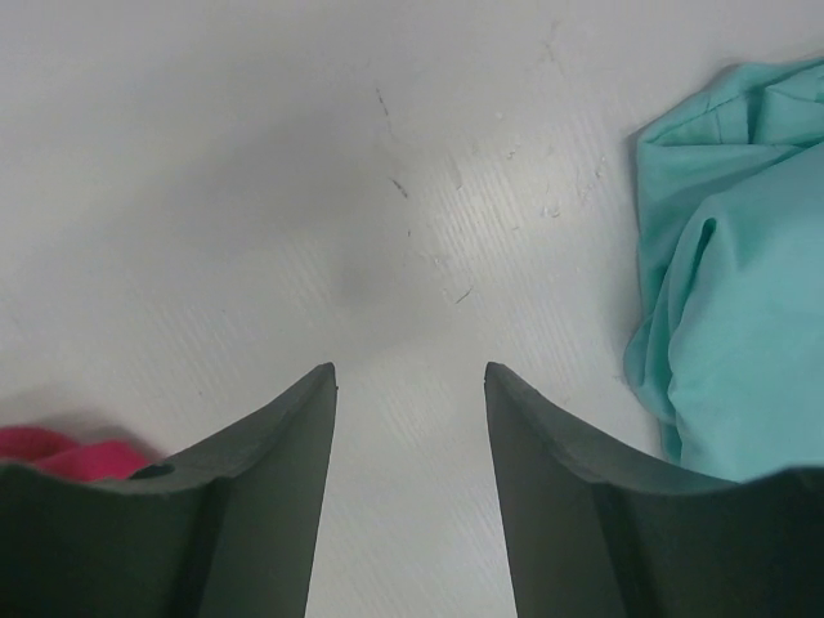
**Question:** Horizontally in the photo, is the path from the pink cloth at pixel x=46, y=449 to the teal t-shirt at pixel x=725, y=359 to the right or to the left?
**Answer:** right

**Question:** Does pushing the gripper 2 cm ahead make its fingertips undershoot the pink cloth at pixel x=46, y=449? Reply YES or NO.
**Answer:** YES

**Question:** Would 10 cm of travel straight ahead put the fingertips further forward than the teal t-shirt at pixel x=725, y=359? Reply YES or NO.
**Answer:** YES

